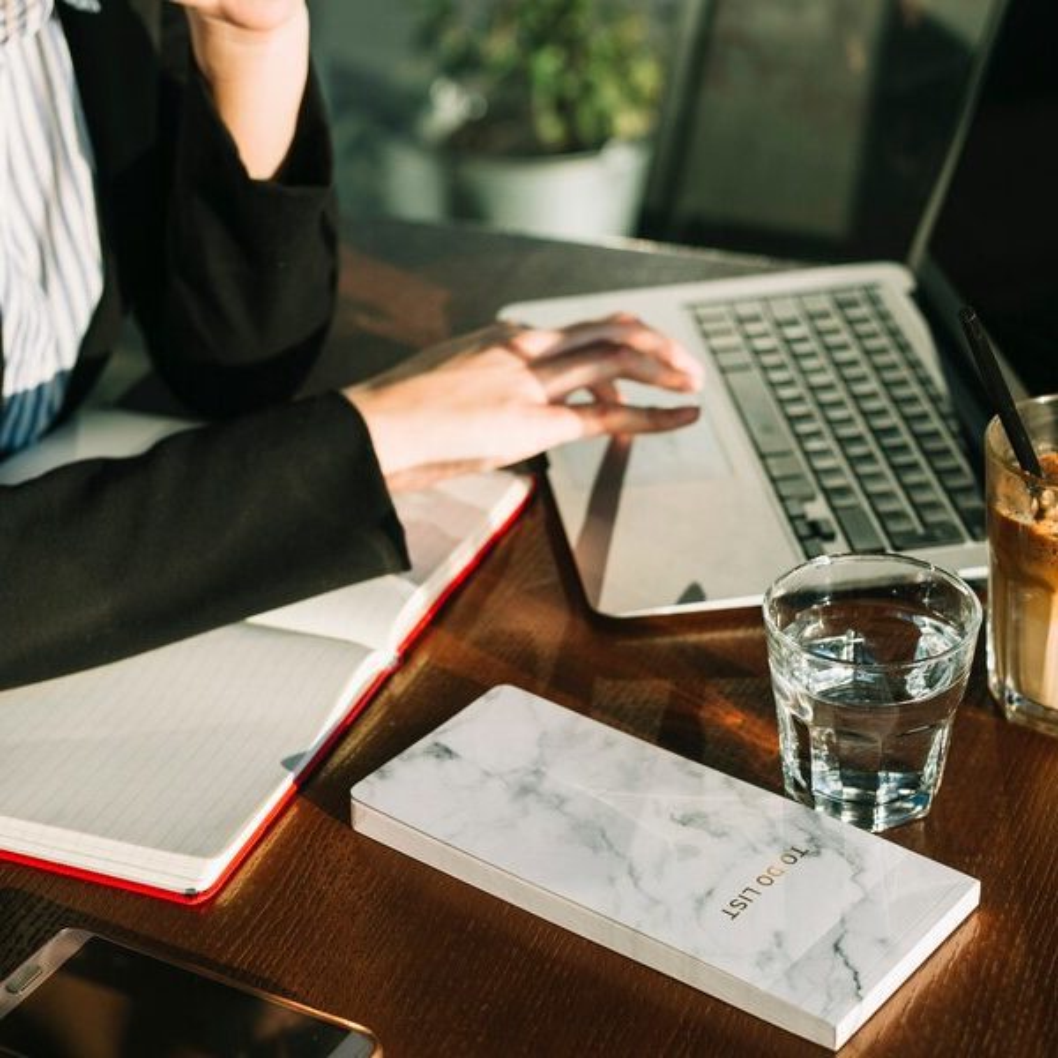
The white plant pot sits 219.0 centimetres from the camera.
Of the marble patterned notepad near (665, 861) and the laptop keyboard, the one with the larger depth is the laptop keyboard.
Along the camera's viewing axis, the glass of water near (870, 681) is 84.0 centimetres out.
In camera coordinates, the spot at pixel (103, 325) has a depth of 110.3 centimetres.
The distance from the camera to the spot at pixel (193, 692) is 89.6 centimetres.
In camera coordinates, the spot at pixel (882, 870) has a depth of 79.4 centimetres.
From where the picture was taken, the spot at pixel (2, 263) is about 104.1 centimetres away.
